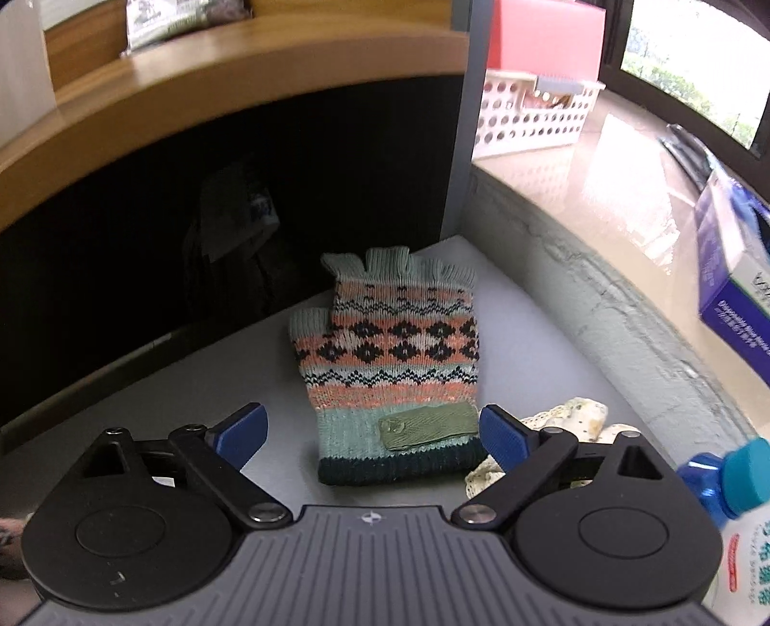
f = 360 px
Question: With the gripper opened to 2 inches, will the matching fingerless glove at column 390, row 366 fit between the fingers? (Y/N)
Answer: N

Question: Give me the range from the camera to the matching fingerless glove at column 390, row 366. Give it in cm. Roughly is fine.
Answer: approximately 20 centimetres

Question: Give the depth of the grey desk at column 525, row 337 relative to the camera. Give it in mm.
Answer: approximately 220 millimetres

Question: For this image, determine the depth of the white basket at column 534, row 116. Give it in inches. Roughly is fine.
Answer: approximately 10 inches

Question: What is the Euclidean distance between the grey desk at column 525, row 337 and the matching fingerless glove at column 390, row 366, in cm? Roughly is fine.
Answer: approximately 9 centimetres

